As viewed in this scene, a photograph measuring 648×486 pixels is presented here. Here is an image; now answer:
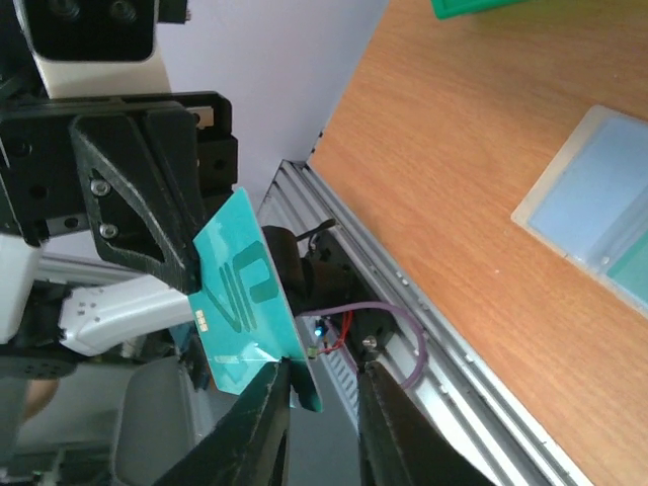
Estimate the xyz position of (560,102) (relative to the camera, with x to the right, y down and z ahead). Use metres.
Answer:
(0.197, -0.113, 0.324)

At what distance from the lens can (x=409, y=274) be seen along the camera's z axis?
426mm

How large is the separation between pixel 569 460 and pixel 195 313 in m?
0.278

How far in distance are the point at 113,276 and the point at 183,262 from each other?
654mm

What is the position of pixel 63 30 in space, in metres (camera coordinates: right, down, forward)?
(-0.091, -0.074, 0.139)

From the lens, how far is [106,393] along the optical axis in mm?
2767

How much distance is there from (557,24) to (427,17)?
179mm

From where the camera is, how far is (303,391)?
9.3cm

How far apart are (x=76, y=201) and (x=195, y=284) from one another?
0.088 meters

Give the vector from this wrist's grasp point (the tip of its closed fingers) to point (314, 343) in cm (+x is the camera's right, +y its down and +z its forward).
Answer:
(-0.9, 10.3, 42.9)

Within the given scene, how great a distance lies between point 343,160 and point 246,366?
0.477 meters

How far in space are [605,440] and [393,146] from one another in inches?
13.77

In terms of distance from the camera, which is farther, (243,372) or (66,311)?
(66,311)

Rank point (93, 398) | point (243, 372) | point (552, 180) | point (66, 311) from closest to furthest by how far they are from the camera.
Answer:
point (243, 372)
point (552, 180)
point (66, 311)
point (93, 398)

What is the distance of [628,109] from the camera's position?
0.283 metres

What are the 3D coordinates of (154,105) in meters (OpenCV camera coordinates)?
(-0.072, -0.058, 0.170)

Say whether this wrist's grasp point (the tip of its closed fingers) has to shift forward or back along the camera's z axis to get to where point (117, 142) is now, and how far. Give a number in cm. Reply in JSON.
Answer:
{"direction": "forward", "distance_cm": 5.3}

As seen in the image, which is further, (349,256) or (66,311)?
(349,256)

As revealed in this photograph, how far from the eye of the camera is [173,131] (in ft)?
0.528

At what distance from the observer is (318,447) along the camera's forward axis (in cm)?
48.3

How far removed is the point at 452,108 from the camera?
42.0cm

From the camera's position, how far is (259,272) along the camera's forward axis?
0.310 feet

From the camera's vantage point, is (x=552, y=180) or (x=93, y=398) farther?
(x=93, y=398)

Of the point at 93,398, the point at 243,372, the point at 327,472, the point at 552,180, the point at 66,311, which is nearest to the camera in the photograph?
the point at 243,372

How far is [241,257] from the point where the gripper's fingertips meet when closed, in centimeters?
3.6

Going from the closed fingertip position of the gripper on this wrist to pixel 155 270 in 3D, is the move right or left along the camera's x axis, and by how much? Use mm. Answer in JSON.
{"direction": "left", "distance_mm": 64}

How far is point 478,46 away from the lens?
0.408 m
